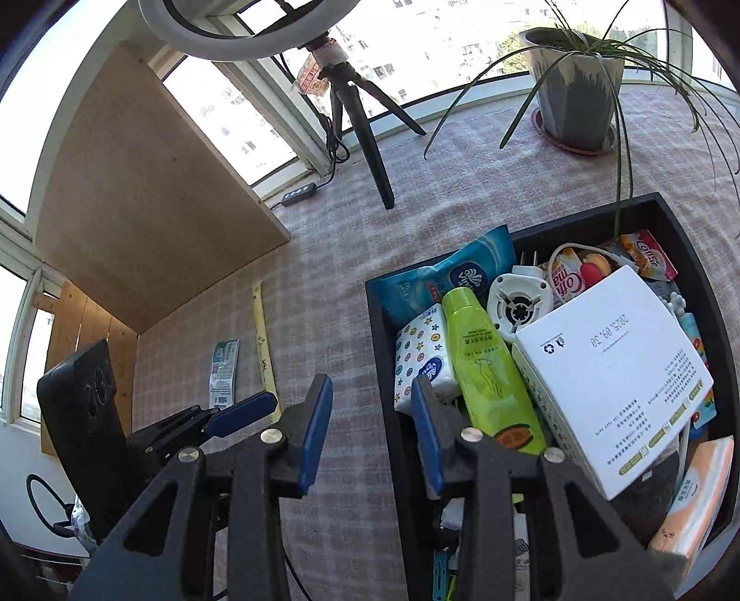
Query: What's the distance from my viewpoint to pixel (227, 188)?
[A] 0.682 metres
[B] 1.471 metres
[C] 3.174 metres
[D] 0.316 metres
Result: D
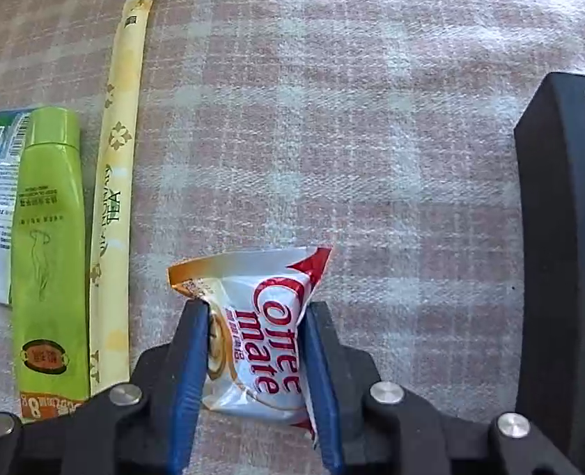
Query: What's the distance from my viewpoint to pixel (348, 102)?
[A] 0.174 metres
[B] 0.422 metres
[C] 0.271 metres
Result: A
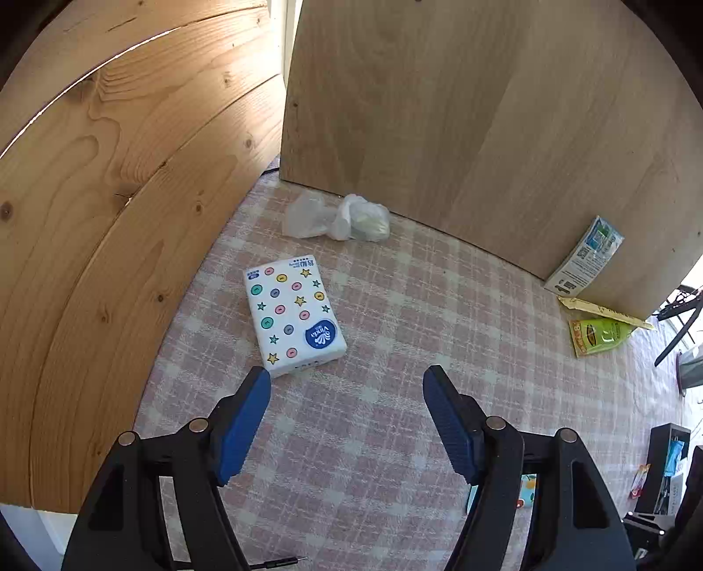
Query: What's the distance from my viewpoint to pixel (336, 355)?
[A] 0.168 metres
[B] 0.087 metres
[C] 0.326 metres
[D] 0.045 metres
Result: A
